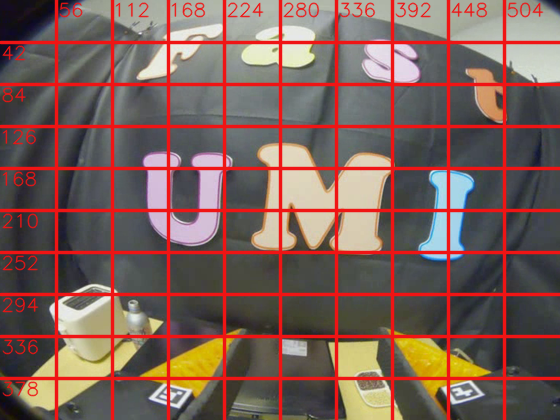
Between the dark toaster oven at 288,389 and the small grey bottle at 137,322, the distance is 43.4 centimetres.
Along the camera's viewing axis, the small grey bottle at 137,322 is 49.3 centimetres out.
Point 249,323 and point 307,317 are 18.8 centimetres apart.
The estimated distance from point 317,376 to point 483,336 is 89.0 centimetres.
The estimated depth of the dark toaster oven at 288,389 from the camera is 27.1 centimetres.
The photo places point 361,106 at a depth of 63.5 centimetres.
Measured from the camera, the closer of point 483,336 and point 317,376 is point 317,376.
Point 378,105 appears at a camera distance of 63.0 centimetres.
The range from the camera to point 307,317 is 68.4 centimetres.
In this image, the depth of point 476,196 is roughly 62.0 centimetres.
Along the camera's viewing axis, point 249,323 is 70.9 centimetres out.
